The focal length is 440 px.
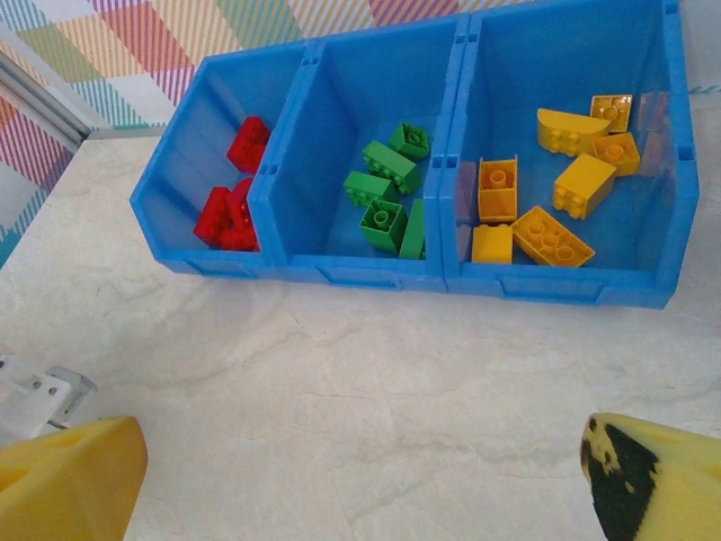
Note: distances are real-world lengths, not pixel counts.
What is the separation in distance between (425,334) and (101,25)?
0.56 meters

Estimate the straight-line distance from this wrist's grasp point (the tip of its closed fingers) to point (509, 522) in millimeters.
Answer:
272

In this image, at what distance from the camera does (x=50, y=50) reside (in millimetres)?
627

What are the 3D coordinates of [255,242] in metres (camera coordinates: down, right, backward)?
(-0.031, -0.106, -0.468)

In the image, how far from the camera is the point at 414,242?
0.39m

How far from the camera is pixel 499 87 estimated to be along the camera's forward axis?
432 millimetres

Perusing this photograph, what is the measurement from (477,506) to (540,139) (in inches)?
12.94

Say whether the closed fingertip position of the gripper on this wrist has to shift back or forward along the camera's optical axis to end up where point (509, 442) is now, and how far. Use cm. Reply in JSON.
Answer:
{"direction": "forward", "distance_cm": 23.3}

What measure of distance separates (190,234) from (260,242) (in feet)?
0.46

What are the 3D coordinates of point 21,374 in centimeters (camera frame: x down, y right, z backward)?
(8.6, -28.1, -36.9)

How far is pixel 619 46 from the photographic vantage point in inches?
14.66

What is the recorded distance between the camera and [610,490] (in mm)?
84

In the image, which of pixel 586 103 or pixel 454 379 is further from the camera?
pixel 586 103

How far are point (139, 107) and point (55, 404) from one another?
20.04 inches

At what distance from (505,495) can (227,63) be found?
49.9 cm

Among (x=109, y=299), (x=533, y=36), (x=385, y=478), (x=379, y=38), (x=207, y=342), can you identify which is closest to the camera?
(x=385, y=478)

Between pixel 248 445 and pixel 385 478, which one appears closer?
pixel 385 478

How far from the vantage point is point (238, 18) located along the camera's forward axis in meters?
0.49

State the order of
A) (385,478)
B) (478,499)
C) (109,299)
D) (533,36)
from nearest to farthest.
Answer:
(478,499) < (385,478) < (533,36) < (109,299)

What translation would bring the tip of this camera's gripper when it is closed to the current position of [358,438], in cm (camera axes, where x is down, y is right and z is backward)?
(10.2, 0.1, -27.1)

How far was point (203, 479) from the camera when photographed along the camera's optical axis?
0.39 metres

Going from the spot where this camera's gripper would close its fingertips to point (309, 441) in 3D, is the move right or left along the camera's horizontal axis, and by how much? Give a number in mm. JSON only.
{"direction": "left", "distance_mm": 41}

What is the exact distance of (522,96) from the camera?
0.44 meters

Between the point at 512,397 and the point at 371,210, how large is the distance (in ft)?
0.66

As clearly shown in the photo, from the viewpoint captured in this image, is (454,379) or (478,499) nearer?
(478,499)

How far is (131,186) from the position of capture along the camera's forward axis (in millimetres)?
637

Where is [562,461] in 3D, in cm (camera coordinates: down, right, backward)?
(13.3, 14.6, -31.0)
